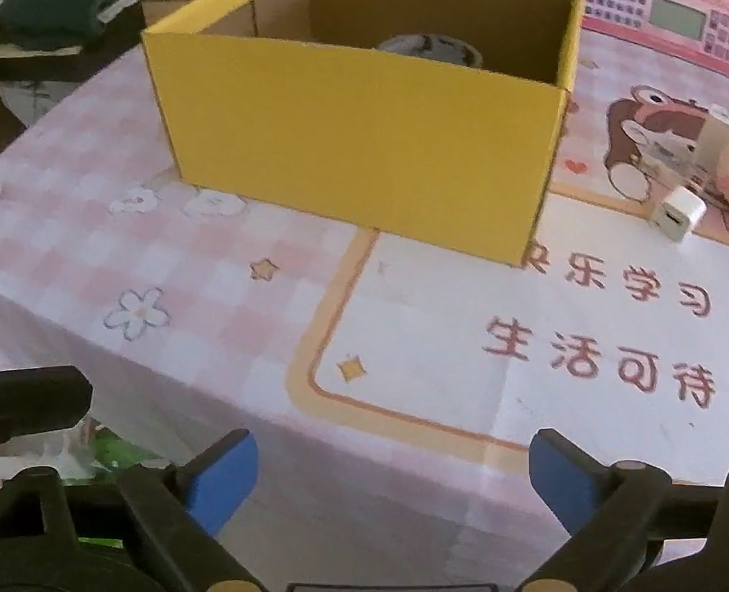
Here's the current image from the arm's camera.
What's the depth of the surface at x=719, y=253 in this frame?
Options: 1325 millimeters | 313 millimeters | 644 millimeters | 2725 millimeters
313 millimeters
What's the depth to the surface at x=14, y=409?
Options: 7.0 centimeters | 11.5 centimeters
11.5 centimeters
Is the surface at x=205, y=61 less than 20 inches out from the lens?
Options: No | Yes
Yes
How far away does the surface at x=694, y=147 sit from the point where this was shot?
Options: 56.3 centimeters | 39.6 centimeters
39.6 centimeters
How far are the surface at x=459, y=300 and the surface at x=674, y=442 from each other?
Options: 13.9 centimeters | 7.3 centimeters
13.9 centimeters
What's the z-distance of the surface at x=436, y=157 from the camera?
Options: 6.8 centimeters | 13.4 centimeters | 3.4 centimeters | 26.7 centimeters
26.7 centimeters
